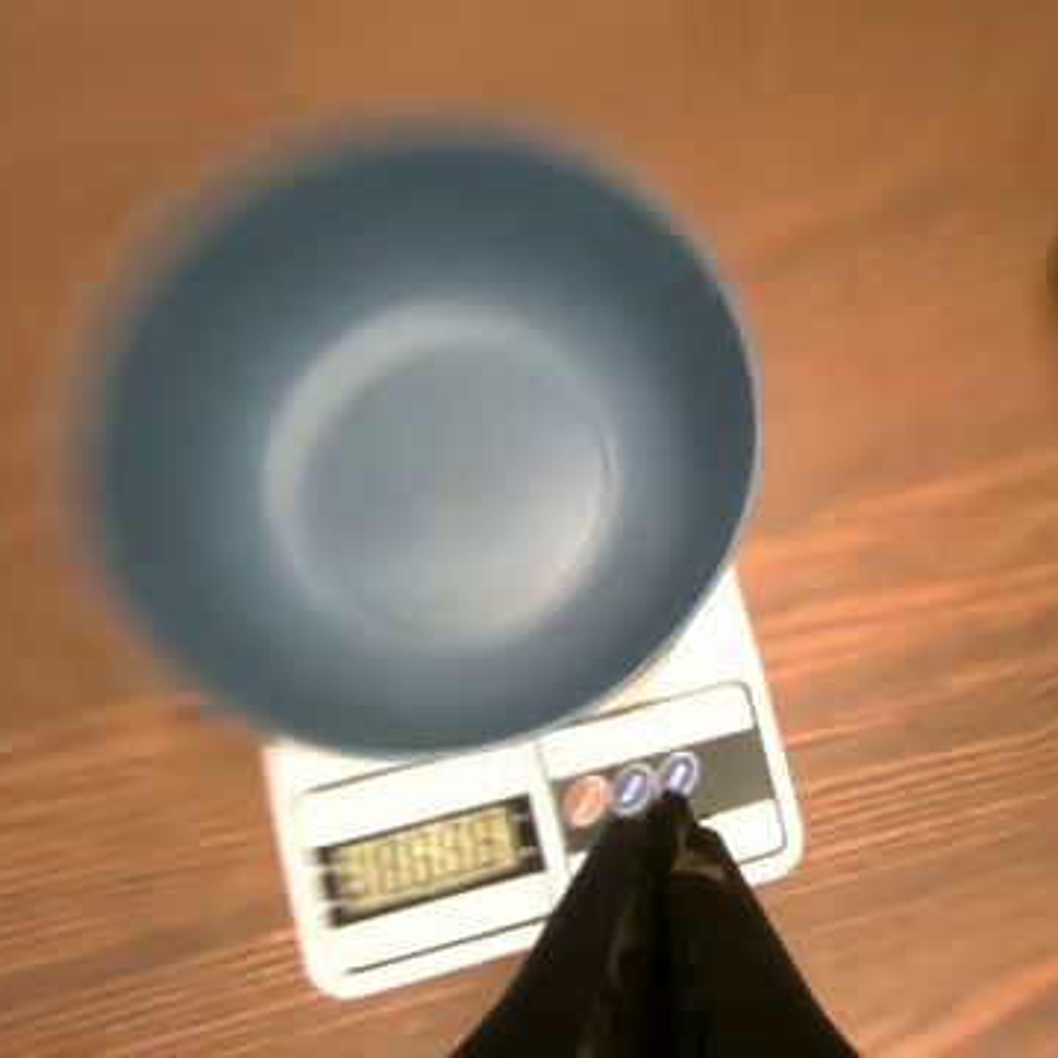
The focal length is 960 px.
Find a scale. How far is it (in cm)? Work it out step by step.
Pixel: (430, 847)
Endpoints: (284, 858), (773, 719)
Apparent size = sqrt((773 - 284)^2 + (858 - 719)^2) = 508 px
True size: about 15.5 cm
Distance = focal length * true size / apparent size = 960 * 15.5 / 508 = 29.3 cm
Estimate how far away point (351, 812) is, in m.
0.288
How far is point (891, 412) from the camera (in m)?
0.356
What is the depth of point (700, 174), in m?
0.376
